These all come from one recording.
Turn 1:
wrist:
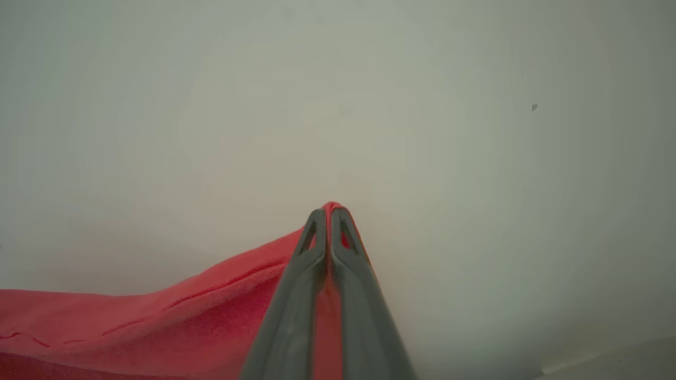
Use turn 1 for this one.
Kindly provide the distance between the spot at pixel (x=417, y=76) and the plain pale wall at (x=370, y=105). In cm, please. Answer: 4.8
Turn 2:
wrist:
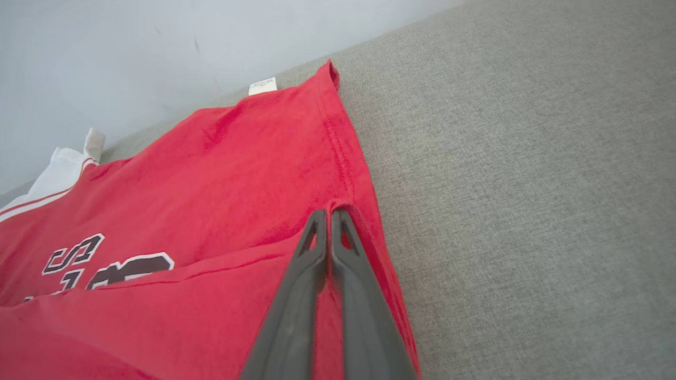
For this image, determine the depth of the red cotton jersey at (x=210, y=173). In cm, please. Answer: 20.6
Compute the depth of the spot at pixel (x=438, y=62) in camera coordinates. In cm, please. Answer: 20.0
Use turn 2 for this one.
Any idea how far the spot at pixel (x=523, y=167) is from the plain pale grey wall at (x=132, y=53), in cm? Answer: 49.7
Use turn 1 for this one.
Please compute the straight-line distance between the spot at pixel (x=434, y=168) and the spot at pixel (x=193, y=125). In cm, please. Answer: 25.3
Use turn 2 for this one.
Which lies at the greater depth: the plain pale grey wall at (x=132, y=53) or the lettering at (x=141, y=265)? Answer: plain pale grey wall
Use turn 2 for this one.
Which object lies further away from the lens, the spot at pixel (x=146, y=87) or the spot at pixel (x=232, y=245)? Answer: spot at pixel (x=146, y=87)
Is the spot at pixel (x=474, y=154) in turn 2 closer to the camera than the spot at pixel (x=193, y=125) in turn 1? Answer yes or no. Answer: yes
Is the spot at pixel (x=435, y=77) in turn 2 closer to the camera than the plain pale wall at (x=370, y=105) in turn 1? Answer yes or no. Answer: yes
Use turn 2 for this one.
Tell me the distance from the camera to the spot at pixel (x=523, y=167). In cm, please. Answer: 14.1
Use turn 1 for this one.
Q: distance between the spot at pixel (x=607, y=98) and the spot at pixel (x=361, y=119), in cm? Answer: 22.7
